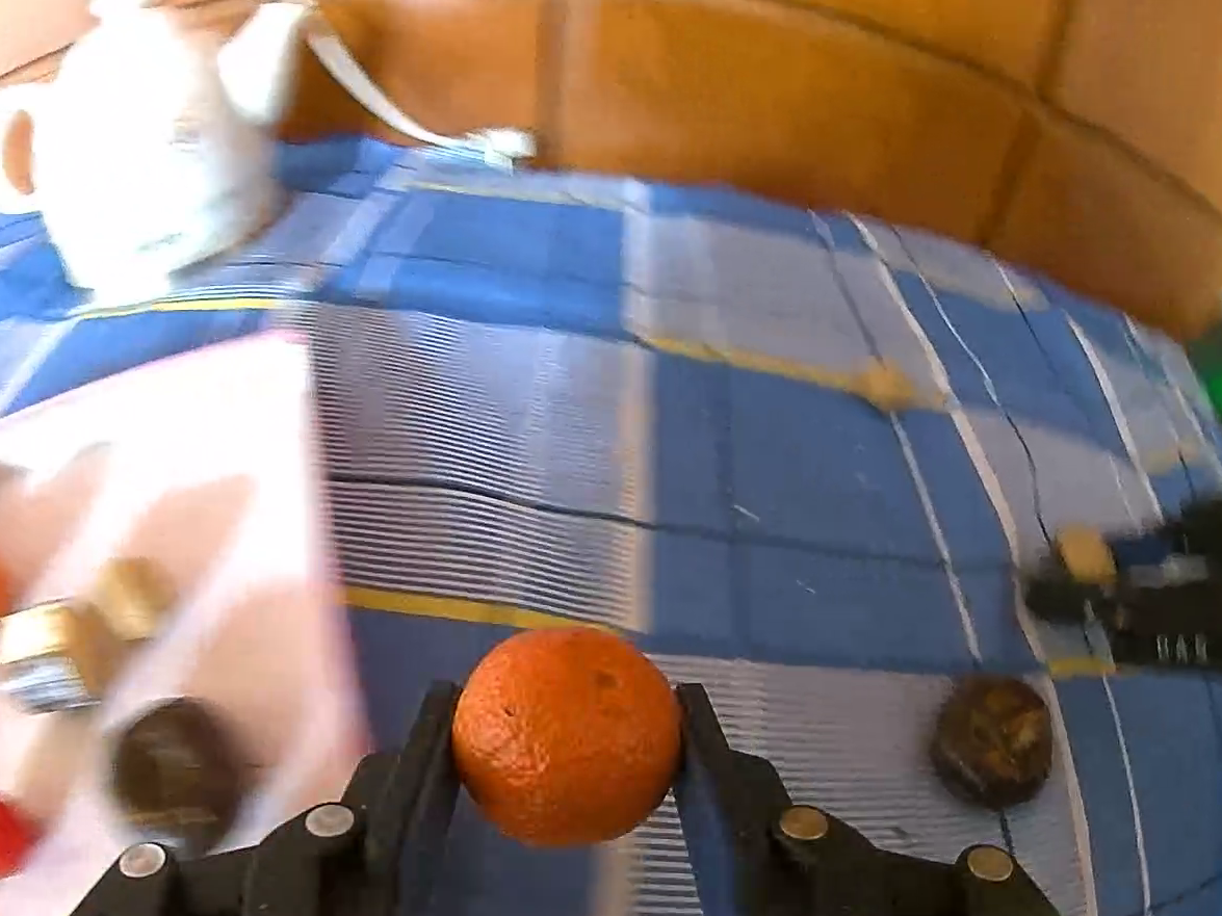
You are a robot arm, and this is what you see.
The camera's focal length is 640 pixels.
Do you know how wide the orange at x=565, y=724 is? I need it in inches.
~1.4 in
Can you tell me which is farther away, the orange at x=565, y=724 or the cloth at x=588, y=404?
the cloth
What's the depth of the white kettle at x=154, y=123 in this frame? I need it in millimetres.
~235 mm
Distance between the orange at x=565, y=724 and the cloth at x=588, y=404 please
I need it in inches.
~7.4 in
